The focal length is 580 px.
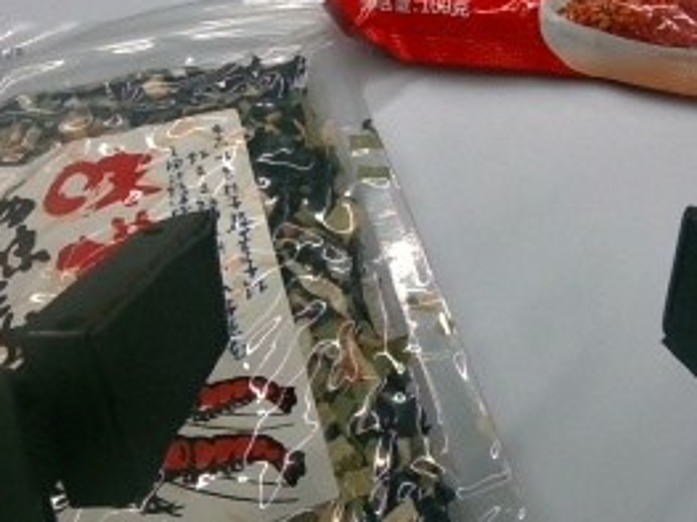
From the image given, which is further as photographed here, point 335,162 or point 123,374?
point 335,162

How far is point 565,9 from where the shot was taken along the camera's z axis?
181mm

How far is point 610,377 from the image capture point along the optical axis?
0.140m

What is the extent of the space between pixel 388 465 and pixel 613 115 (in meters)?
0.139

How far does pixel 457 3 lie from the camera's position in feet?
0.611

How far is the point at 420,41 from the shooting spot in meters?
0.193

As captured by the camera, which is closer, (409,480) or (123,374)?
(123,374)

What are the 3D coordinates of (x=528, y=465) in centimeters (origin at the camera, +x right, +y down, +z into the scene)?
(4.3, 4.8, 13.1)

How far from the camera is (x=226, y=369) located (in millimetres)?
137

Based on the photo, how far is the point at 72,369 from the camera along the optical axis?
0.068m

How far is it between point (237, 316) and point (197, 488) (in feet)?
0.131

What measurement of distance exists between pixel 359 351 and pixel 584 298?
0.212ft

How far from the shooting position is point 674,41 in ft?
0.584

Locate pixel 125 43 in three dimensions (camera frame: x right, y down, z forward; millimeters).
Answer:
(-76, -75, 208)

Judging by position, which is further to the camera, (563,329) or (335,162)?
(335,162)

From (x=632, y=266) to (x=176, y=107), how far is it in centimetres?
14.6

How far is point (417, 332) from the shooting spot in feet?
0.461

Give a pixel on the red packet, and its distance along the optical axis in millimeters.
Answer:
(539, 17), 183 millimeters
